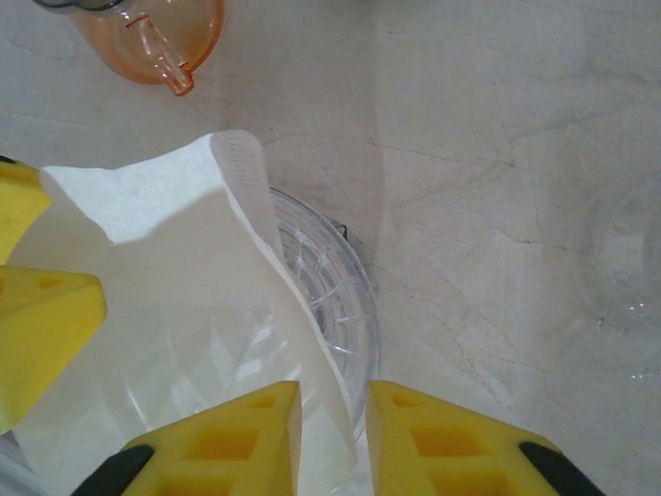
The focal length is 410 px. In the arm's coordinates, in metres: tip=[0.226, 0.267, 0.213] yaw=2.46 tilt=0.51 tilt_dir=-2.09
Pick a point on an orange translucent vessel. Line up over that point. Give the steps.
Orange translucent vessel: pixel (155, 31)
Where the gripper would land: (356, 311)
Gap right in the picture ≈ -0.116 m
Gap up in the picture ≈ 0.174 m
Picture right, in the arm's axes = (cos(yaw), sin(yaw)) = (cos(2.46), sin(2.46)) = (-0.777, 0.630)
Picture up, in the arm's axes = (-sin(yaw), cos(yaw)) = (-0.630, -0.777)
Move = gap right * picture right + gap up * picture up = -0.116 * (-0.777, 0.630) + 0.174 * (-0.630, -0.777) = (-0.019, -0.208) m
Goal = tip + move = (0.226, 0.267) + (-0.019, -0.208) = (0.207, 0.059) m
Distance to move = sqrt((-0.019)^2 + (-0.208)^2) = 0.209 m
Lined up to begin with (within 0.02 m)? 0.209 >= 0.02, so no
